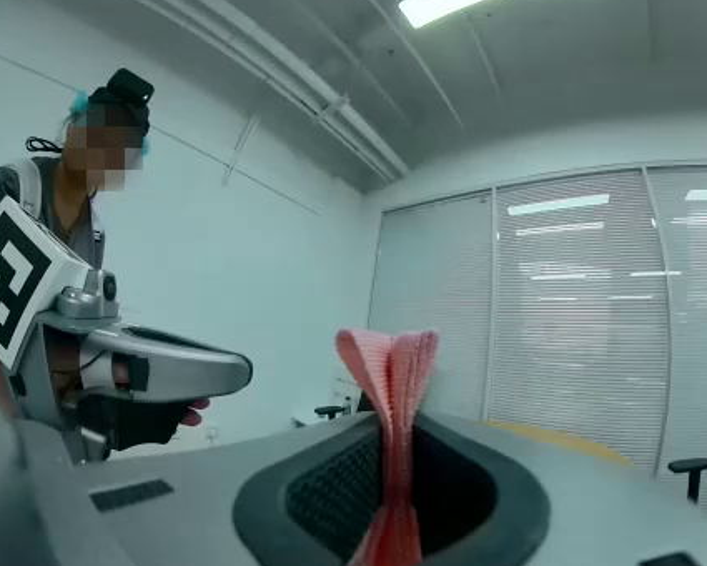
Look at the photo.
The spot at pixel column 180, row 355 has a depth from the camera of 0.13 m.
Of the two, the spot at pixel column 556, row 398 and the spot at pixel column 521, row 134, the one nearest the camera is the spot at pixel column 556, row 398.
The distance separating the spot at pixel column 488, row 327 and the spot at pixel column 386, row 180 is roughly 1.88 m.
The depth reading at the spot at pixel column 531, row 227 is 1.49 m.
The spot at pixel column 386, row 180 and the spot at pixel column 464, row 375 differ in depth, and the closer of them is the spot at pixel column 464, row 375.
